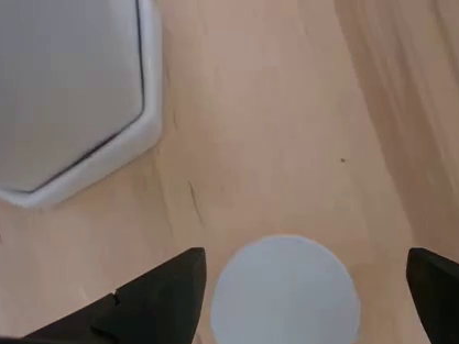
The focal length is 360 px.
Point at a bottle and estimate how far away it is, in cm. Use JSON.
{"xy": [285, 309], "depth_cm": 10.7}
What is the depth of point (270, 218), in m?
0.178
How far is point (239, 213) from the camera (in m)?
0.178
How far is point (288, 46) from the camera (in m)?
0.187
